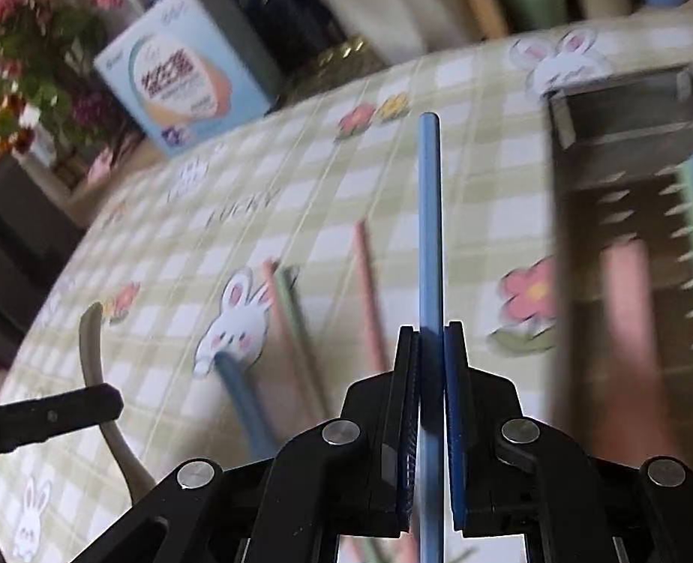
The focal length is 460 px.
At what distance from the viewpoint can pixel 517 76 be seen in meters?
0.333

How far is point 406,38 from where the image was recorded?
427mm

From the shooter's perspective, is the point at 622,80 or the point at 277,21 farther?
the point at 277,21

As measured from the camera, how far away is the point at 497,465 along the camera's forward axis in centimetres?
7.3

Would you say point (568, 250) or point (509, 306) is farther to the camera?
point (509, 306)

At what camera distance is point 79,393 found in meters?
0.192

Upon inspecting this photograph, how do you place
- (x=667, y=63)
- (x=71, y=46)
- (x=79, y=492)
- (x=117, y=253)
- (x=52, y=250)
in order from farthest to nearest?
(x=71, y=46)
(x=52, y=250)
(x=117, y=253)
(x=79, y=492)
(x=667, y=63)

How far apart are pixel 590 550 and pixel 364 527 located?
0.036 m

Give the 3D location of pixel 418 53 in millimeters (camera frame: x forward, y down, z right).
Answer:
(439, -238, 69)

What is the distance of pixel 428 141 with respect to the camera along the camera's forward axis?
0.154 metres

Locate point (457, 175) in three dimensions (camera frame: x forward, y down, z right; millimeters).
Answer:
(300, -71, 74)

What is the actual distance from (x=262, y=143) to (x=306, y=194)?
0.160 meters

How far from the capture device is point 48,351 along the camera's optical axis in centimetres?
50.5

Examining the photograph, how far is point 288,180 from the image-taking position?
16.41 inches

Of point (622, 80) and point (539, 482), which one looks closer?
point (539, 482)

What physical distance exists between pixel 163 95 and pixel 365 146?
46.5cm

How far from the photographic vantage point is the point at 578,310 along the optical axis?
0.591 feet

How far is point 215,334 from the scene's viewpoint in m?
0.331

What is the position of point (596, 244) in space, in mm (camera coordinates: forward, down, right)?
(209, -17, 125)

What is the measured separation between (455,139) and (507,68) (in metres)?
0.089

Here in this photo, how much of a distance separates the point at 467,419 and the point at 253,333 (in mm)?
242

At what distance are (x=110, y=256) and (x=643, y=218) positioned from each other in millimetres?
587

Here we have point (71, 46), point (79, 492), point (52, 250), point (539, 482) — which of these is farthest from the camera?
point (71, 46)
